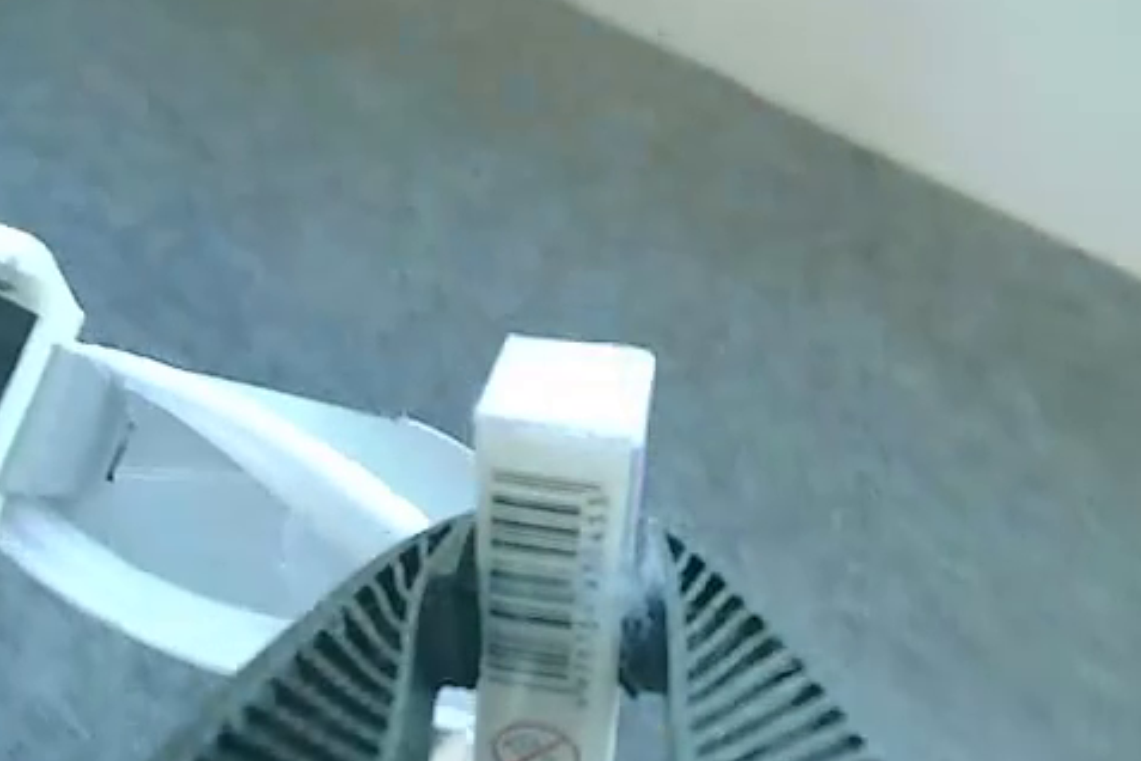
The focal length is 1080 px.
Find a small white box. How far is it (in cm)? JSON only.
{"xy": [558, 561], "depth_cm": 11.3}
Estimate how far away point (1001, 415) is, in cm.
44.1
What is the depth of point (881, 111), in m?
0.528
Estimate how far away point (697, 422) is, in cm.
43.4
